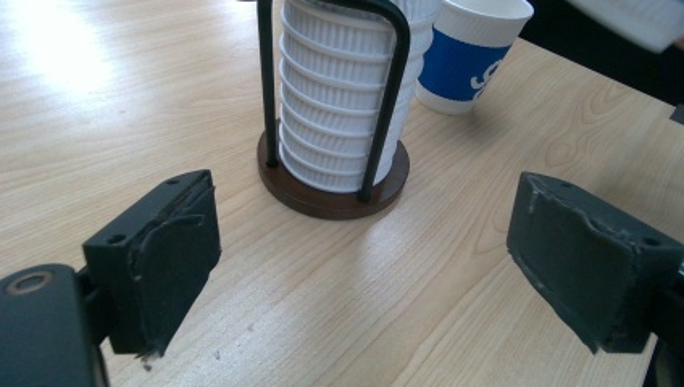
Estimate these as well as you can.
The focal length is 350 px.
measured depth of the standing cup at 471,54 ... 10.8 in.
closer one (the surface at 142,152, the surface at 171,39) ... The surface at 142,152.
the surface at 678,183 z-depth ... 12.1 in.
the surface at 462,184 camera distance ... 10.4 in.
